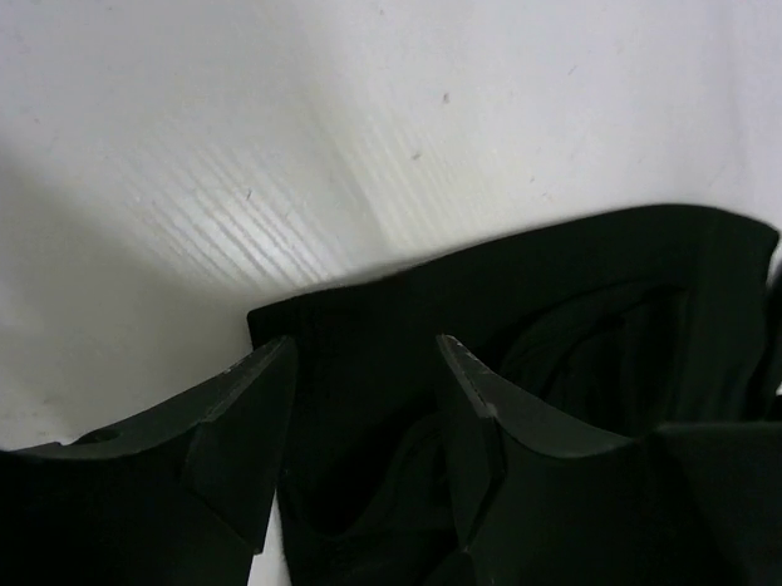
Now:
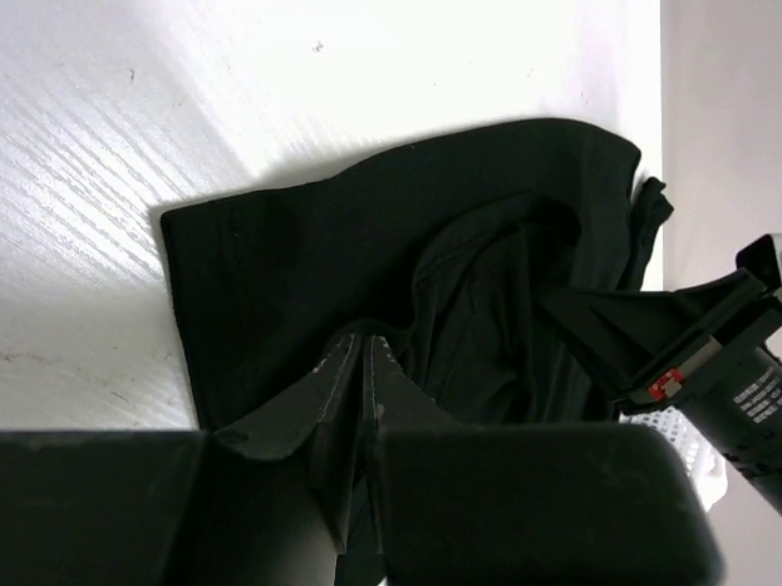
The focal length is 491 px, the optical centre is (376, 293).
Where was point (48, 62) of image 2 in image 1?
[185, 188]
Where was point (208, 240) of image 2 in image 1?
[301, 331]
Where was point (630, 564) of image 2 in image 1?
on the gripper
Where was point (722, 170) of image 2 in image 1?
out of view
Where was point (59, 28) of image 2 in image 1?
[196, 161]
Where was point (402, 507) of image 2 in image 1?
on the gripper
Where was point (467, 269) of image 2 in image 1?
[561, 359]
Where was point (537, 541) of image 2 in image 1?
on the gripper
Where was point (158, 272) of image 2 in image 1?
hidden
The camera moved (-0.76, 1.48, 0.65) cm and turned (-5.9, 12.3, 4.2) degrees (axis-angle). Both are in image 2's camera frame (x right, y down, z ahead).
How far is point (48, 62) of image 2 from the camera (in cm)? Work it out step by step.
Same point in image 1: (185, 188)
Lens distortion: small
Corrected for the turn = (185, 188) rotated by (5.9, -12.3, -4.2) degrees = (31, 138)
Shift in y = 138 − 62 = 76 px
Pixels from centre = 138 − 293 = -155 px
Depth = (focal length × move down − pixels from centre × move ahead) ÷ shift = (491 × 1.48 − (-155) × 0.65) ÷ 76 = (726.68 − (-100.75)) ÷ 76 = 827.43 ÷ 76 = 10.9 cm
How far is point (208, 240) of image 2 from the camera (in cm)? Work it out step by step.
Same point in image 1: (301, 331)
Lens distortion: small
Corrected for the turn = (301, 331) rotated by (5.9, -12.3, -4.2) degrees = (189, 291)
Shift in y = 291 − 240 = 51 px
Pixels from centre = 291 − 293 = -2 px
Depth = (focal length × move down − pixels from centre × move ahead) ÷ shift = (491 × 1.48 − (-2) × 0.65) ÷ 51 = (726.68 − (-1.3)) ÷ 51 = 727.98 ÷ 51 = 14.3 cm
